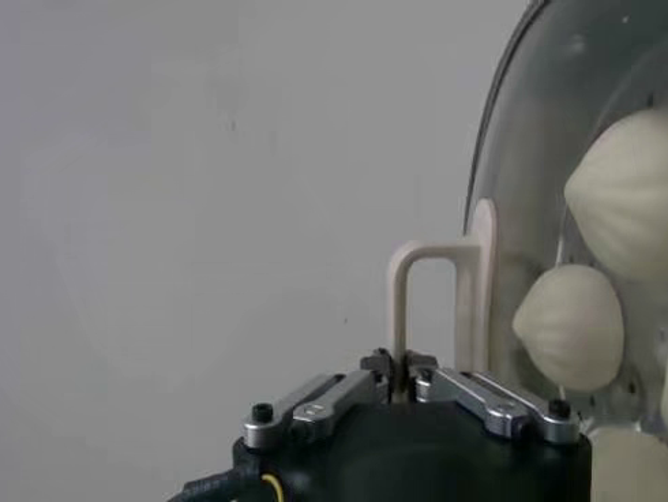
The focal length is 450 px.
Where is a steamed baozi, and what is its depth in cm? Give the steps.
Position in the image: (656, 186)
Endpoints: (654, 109), (654, 278)
Apparent span = 278 − 109 = 169 px
True span ≈ 7.0 cm
Distance = focal length × true span / apparent span = 450 × 7.0 / 169 = 18.6 cm
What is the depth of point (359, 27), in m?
0.52
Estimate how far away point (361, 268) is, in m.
0.54
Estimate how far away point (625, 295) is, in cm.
24.9
